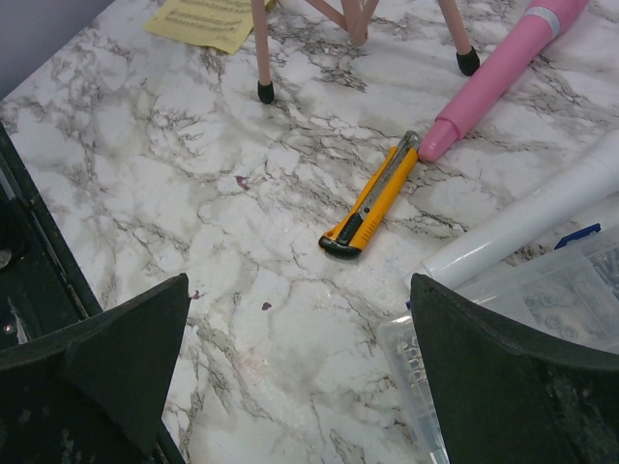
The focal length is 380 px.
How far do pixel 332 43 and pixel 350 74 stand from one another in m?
0.06

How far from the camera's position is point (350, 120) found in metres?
0.41

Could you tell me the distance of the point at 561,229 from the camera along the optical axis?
30.5cm

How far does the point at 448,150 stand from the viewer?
14.34 inches

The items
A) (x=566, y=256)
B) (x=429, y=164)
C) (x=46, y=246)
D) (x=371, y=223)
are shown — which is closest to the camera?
(x=566, y=256)

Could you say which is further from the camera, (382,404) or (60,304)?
(60,304)

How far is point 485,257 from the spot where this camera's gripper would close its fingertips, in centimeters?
19.7

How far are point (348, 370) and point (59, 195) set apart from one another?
454 mm

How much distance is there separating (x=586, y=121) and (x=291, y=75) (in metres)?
0.32

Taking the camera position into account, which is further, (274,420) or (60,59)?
(60,59)

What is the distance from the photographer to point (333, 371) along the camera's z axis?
12.44 inches

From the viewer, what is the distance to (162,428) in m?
0.34

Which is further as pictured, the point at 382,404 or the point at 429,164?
the point at 429,164

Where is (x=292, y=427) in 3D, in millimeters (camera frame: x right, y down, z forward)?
(-16, 158, 308)

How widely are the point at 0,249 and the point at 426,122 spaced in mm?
544

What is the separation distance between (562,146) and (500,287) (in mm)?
162

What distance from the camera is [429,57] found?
0.41 m

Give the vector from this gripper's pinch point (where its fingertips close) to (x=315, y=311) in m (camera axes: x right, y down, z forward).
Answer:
(0.009, 0.050, 0.192)

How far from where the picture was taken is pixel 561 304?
276mm

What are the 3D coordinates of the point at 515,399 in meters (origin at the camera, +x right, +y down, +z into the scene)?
(0.039, 0.031, 0.071)

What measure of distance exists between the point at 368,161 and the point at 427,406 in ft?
0.75

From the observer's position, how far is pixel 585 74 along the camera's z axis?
353mm

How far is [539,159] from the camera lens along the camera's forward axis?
1.095ft

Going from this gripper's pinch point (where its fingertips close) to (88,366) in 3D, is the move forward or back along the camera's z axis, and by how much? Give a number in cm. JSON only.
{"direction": "back", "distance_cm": 6.6}

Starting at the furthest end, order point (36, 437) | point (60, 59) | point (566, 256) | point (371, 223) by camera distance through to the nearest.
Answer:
point (60, 59) > point (371, 223) > point (566, 256) > point (36, 437)

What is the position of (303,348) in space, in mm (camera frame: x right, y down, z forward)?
(-8, 99, 331)

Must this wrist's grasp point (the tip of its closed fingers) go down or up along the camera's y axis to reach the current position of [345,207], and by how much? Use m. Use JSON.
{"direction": "up", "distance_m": 0.046}
